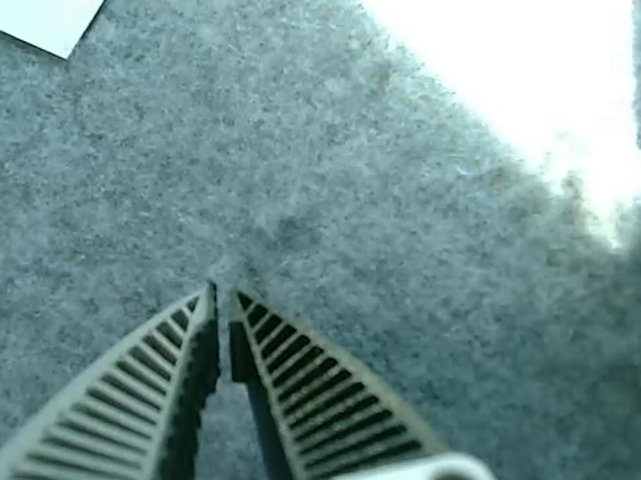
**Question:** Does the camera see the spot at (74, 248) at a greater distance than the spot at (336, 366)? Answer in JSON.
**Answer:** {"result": true}

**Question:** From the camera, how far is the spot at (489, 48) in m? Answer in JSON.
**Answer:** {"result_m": 0.155}

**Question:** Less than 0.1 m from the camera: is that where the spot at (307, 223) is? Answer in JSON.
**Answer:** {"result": false}

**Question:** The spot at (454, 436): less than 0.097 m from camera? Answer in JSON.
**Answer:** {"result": false}

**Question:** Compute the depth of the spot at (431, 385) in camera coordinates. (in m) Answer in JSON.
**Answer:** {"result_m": 0.139}

